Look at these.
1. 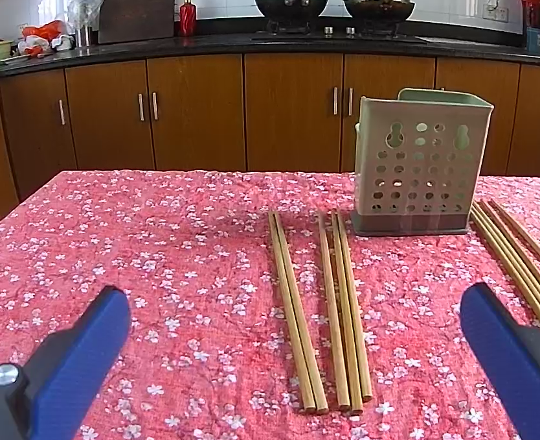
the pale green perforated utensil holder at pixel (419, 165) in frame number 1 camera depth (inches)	15
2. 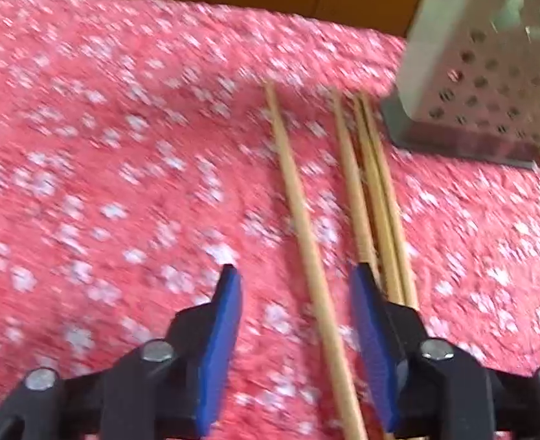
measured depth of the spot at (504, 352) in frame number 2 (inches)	6
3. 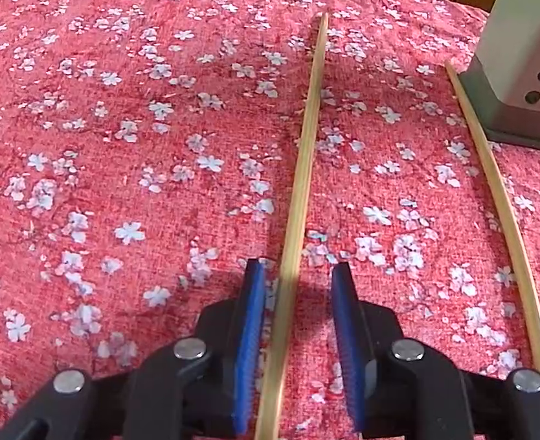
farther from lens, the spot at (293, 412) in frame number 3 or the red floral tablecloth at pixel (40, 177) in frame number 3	red floral tablecloth at pixel (40, 177) in frame number 3
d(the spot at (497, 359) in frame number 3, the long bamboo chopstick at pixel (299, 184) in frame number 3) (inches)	4
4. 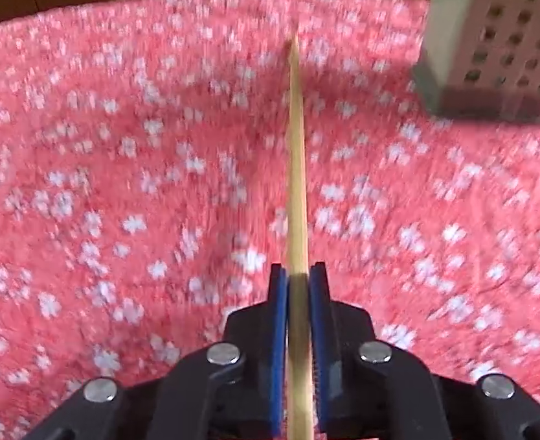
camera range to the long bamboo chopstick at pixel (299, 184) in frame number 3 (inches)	6
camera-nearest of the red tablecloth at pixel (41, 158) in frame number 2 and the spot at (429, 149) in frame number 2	red tablecloth at pixel (41, 158) in frame number 2
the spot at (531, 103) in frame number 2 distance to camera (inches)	8
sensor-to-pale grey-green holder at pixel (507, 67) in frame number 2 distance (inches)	8
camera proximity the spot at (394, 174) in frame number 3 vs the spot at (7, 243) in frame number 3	spot at (7, 243) in frame number 3
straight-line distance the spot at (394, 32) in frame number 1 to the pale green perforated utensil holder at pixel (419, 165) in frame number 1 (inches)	60
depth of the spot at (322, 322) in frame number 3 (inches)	5
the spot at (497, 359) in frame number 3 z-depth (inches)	5
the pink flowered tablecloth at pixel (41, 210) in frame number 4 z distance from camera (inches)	7
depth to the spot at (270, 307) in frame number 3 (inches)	5
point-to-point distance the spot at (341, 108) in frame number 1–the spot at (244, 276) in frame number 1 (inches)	50
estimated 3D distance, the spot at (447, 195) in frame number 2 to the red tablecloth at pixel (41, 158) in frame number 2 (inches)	9
